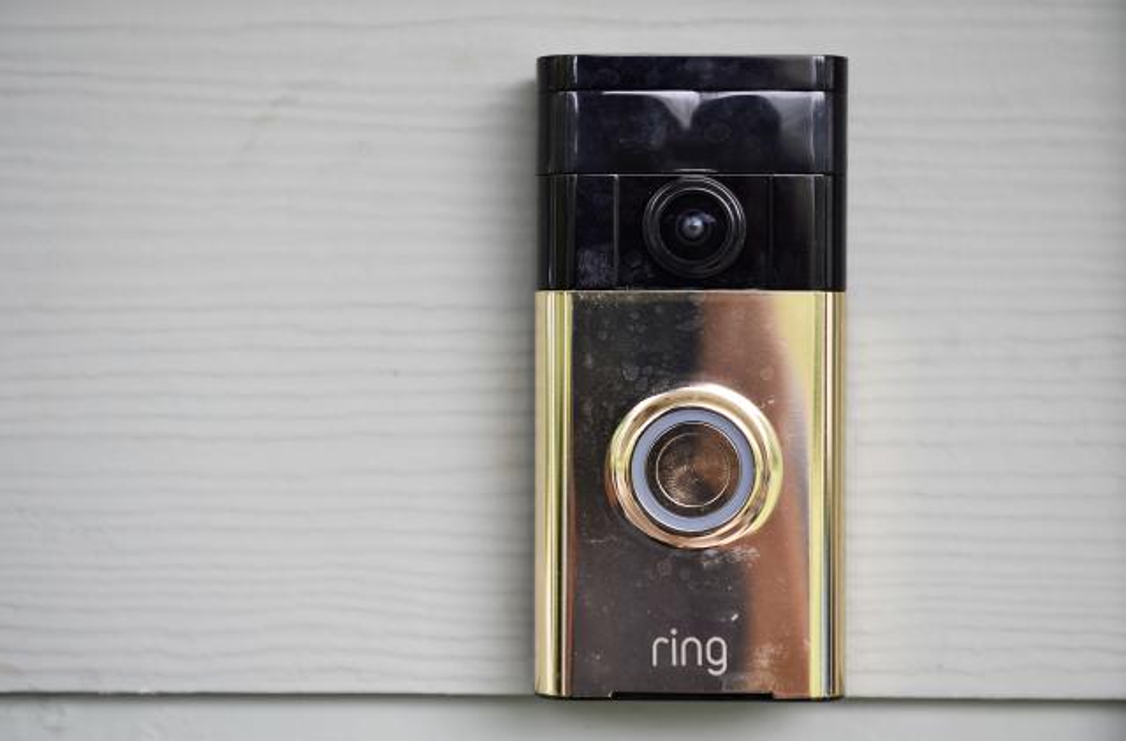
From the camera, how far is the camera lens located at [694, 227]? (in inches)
Maybe 16 inches.

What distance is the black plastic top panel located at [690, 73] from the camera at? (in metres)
The depth is 0.41 metres.

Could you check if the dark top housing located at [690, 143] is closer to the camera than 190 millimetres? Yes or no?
No.

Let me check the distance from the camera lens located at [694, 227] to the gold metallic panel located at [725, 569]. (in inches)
About 3 inches.

